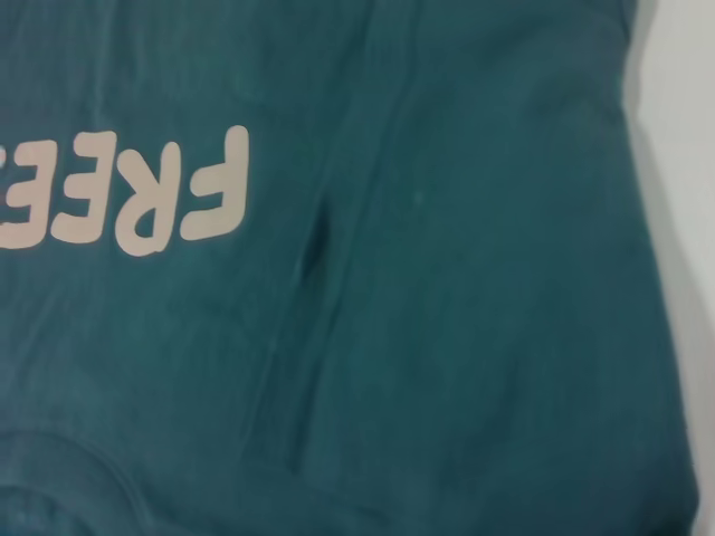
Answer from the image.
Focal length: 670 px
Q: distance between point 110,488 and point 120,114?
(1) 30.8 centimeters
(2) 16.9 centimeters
2
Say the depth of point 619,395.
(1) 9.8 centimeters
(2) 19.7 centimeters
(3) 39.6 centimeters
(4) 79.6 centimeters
2
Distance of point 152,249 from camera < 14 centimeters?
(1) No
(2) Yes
1
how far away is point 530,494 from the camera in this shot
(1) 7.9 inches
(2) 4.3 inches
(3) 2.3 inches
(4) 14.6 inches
1
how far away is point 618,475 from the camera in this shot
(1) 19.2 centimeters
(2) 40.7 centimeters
1
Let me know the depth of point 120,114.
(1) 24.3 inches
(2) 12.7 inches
2
